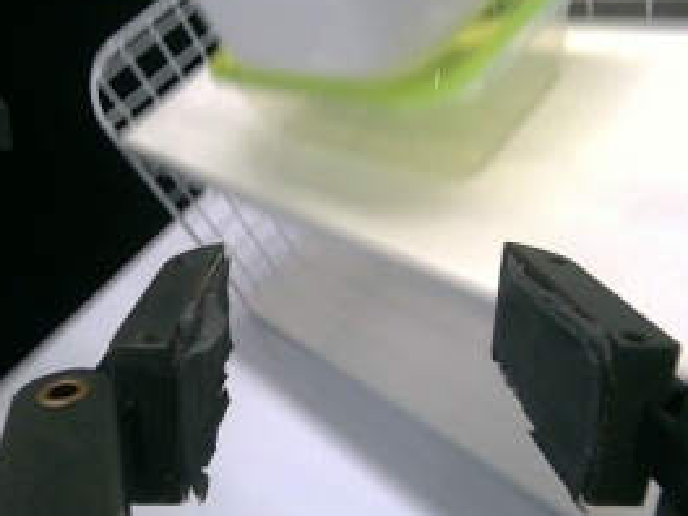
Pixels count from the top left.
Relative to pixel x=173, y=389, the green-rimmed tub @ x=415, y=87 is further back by 12.0cm.
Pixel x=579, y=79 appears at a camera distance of 23.9cm.
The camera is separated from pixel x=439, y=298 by 43.1cm.
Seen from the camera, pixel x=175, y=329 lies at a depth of 7.4cm.
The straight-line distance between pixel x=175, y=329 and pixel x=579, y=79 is 22.0cm.
